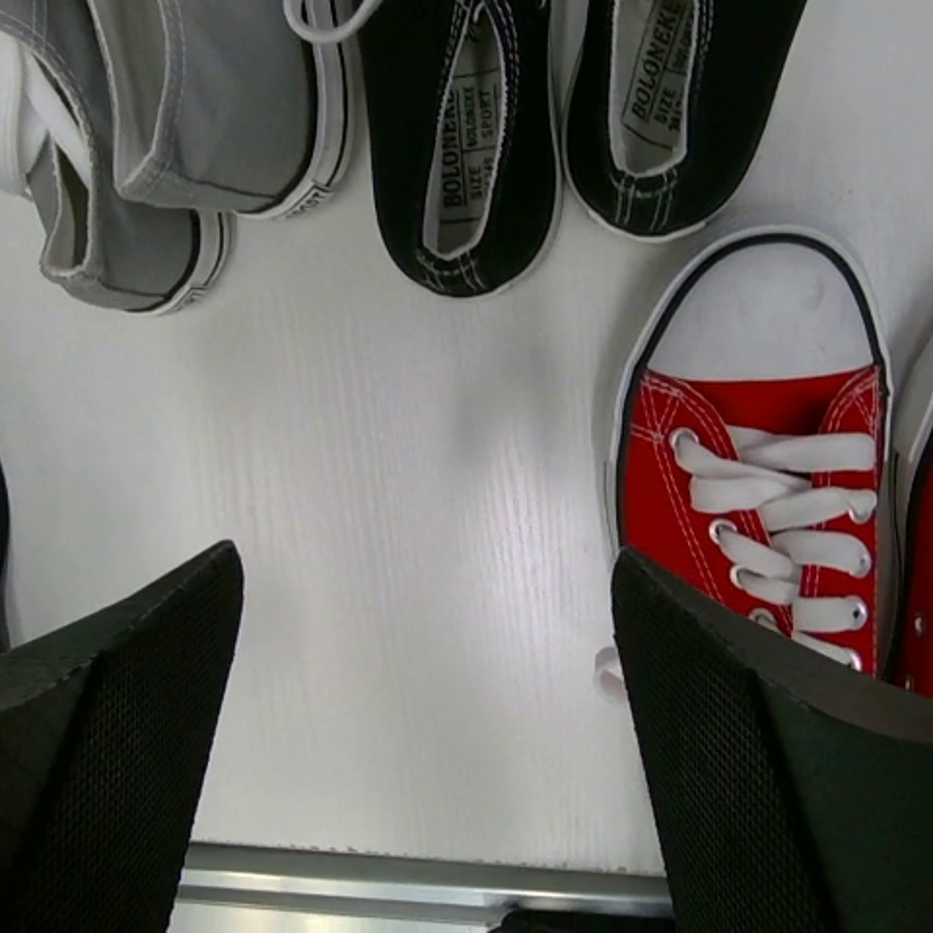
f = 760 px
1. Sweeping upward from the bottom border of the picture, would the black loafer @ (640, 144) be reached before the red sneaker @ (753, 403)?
no
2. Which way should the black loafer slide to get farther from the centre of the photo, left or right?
right
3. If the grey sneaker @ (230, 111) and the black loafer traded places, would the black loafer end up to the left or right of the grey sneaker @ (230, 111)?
left
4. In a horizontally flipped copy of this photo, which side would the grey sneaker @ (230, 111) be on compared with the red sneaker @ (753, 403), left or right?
right
